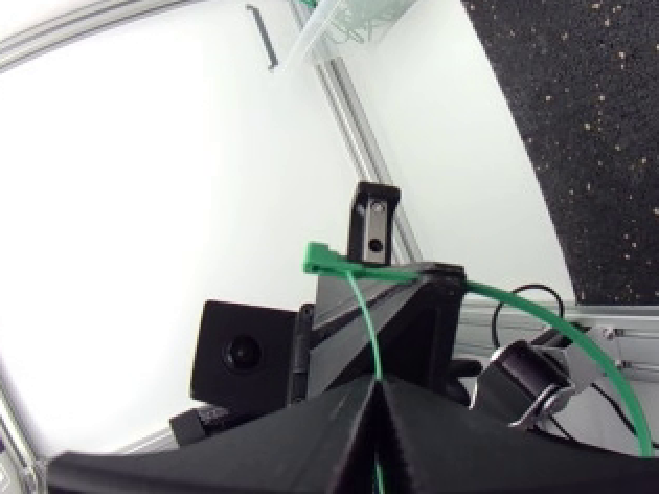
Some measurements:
Camera-to-surface at (208,40) range?
(1) 47.9 in
(2) 115.4 in
(3) 74.4 in
(4) 30.9 in
(4) 30.9 in
Depth estimate for the surface at (109,111), please.
(1) 28.5 in
(2) 52.8 in
(3) 15.4 in
(1) 28.5 in
distance the surface at (626,199) and the surface at (423,103)
(1) 25.0 in
(2) 45.8 in
(3) 84.1 in
(4) 13.6 in
(4) 13.6 in
